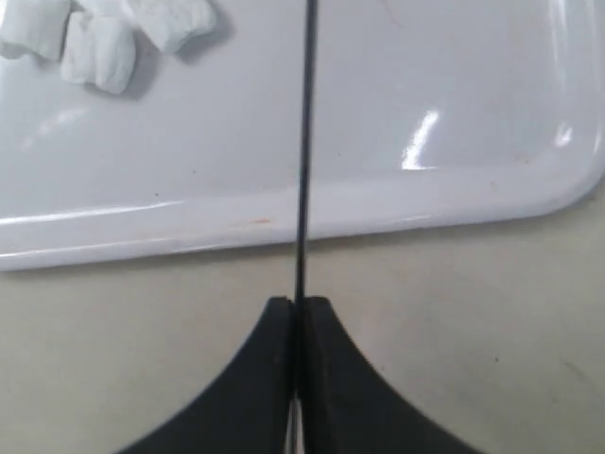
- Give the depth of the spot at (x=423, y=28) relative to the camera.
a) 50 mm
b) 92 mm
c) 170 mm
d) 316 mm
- c)
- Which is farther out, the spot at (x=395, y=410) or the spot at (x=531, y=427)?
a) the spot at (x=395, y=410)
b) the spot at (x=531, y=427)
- b)
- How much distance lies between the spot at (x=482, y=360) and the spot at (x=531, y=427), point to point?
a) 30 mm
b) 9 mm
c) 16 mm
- a)
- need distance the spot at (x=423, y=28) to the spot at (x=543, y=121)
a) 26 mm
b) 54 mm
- b)
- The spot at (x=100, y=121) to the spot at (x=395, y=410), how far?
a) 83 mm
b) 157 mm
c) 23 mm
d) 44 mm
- b)
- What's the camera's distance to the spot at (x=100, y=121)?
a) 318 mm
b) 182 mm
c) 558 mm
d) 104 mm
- b)
